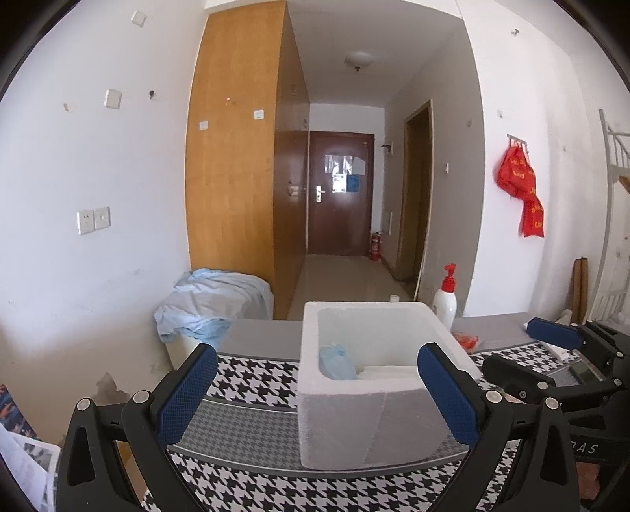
The distance of the pale blue soft pack seen at (335, 362) from point (257, 275) is about 124.4 centimeters.
The distance of point (290, 278) from point (164, 243) is about 122.2 centimeters.
The distance of point (233, 190) from the white foam box seen at (339, 418) is about 136.4 centimeters.
The distance of point (364, 469) from point (402, 330) is about 20.3 centimeters.
Of the two, the white foam box seen at (339, 418) and the pale blue soft pack seen at (335, 362), the one nearest the camera is the white foam box.
